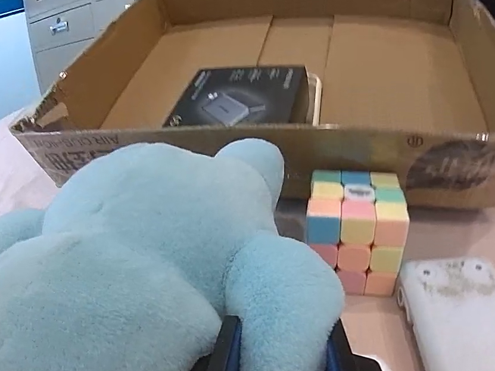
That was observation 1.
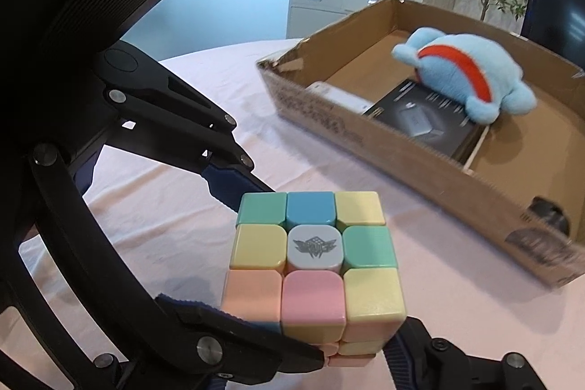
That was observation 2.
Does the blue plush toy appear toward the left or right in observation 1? Left
